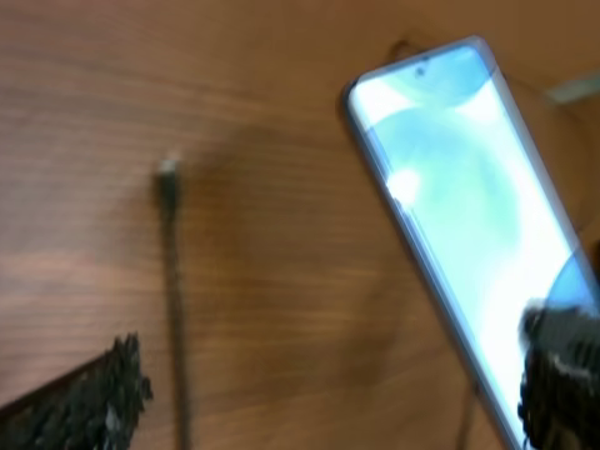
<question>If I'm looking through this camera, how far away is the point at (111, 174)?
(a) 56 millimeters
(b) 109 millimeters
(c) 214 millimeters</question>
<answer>(c)</answer>
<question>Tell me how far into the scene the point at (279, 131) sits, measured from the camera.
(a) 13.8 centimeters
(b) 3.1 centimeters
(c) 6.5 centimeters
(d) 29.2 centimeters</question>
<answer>(d)</answer>
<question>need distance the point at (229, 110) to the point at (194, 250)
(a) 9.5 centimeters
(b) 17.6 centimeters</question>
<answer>(a)</answer>
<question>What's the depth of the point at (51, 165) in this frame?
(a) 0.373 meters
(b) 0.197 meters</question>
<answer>(b)</answer>
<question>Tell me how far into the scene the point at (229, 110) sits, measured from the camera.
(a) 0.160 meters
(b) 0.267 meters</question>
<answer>(b)</answer>
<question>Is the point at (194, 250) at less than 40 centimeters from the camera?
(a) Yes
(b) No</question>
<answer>(a)</answer>
